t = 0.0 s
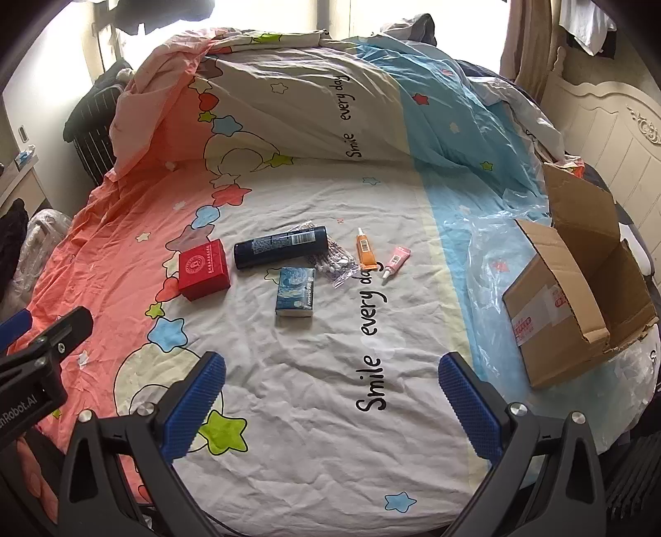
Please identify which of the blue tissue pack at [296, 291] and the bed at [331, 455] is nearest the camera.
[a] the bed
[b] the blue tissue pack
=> [a] the bed
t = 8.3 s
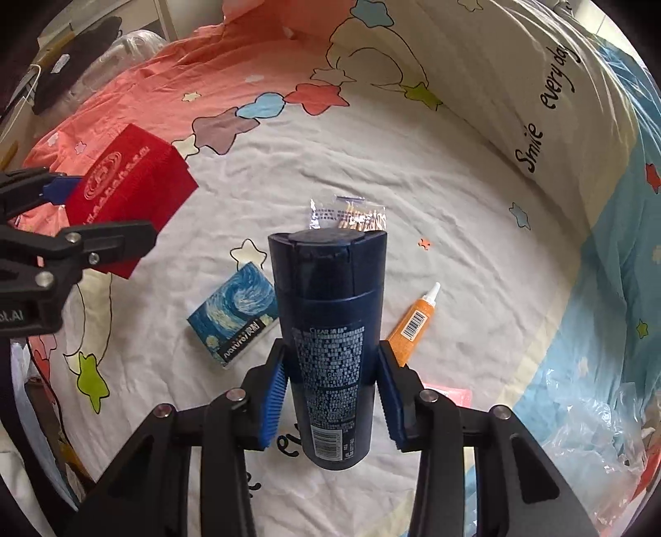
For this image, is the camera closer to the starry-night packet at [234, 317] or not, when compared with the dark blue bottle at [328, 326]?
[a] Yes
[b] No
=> [b] No
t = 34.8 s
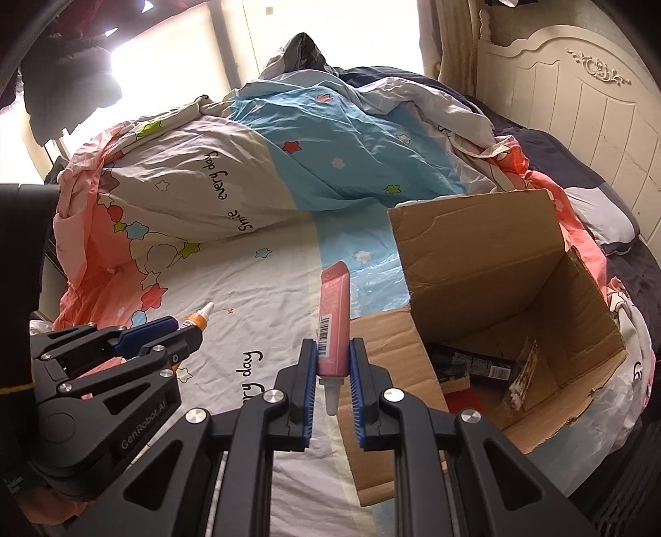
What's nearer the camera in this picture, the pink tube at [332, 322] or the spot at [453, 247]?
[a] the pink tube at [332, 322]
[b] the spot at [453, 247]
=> [a] the pink tube at [332, 322]
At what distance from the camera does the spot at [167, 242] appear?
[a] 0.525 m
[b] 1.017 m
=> [a] 0.525 m
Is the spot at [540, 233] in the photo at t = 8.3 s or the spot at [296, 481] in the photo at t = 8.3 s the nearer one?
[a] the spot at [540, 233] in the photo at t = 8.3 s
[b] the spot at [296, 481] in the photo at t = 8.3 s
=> [b] the spot at [296, 481] in the photo at t = 8.3 s
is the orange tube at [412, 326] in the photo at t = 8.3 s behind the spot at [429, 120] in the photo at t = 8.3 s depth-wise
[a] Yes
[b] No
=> [b] No
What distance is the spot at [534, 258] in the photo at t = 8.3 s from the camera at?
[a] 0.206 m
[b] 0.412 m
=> [a] 0.206 m
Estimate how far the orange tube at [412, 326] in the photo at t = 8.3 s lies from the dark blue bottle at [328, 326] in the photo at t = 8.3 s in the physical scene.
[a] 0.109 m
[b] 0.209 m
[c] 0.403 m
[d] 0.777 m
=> [a] 0.109 m
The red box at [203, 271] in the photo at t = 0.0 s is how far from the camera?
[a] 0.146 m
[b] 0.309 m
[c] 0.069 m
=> [b] 0.309 m
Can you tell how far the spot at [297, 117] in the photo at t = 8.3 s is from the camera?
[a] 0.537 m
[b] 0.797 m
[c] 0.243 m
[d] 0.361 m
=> [c] 0.243 m
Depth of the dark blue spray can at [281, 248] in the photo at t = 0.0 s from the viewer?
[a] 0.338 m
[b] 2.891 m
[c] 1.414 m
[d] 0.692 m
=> [a] 0.338 m
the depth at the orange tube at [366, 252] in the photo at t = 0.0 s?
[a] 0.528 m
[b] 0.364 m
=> [b] 0.364 m
